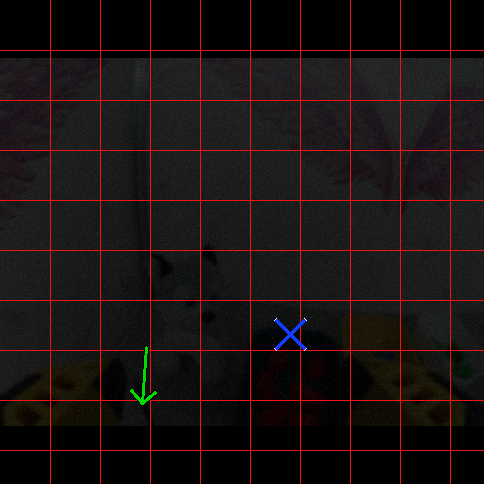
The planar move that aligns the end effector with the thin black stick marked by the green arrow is 15.3 centimeters to the left and 29.5 centimeters down.
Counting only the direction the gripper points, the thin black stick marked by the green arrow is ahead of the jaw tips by 12.3 centimeters.
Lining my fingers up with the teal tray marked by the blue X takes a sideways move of 10.4 centimeters to the right.
